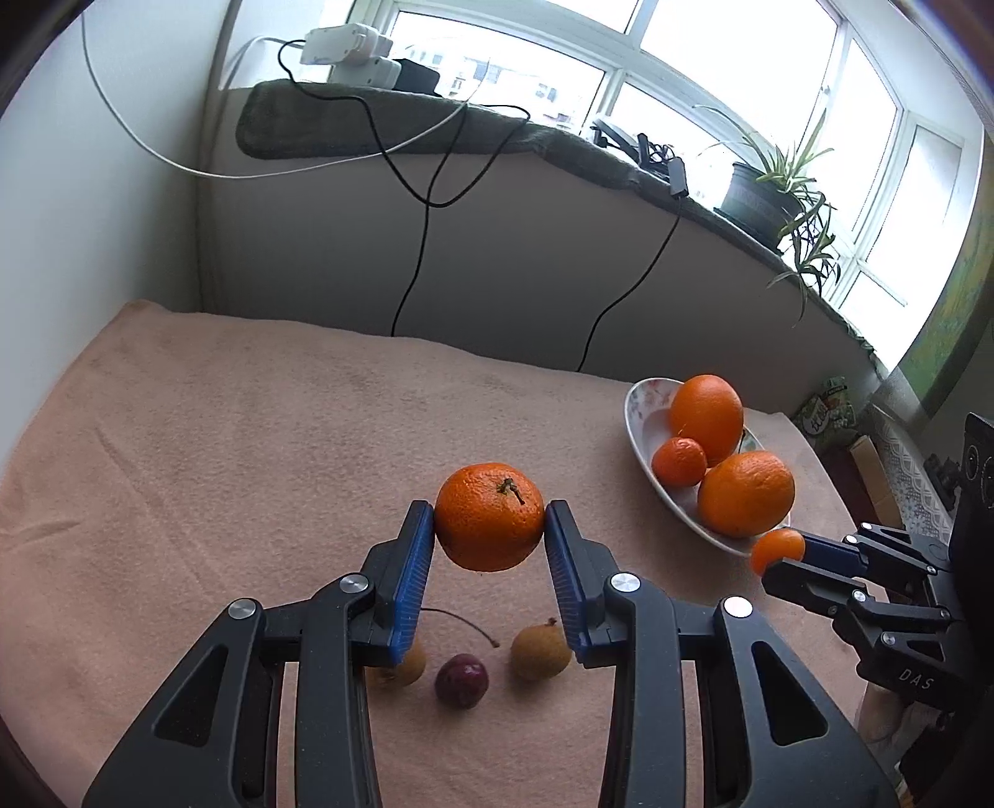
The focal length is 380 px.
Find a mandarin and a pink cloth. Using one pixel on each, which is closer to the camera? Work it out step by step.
Mandarin: pixel (490, 516), depth ~ 10.9 cm
Pink cloth: pixel (261, 448), depth ~ 18.5 cm
Compare the depths: 10.9 < 18.5
Closer: mandarin
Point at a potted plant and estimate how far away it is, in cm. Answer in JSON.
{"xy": [776, 181], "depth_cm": 37.7}
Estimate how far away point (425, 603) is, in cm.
15.9
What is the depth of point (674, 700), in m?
0.04
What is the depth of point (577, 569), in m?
0.08
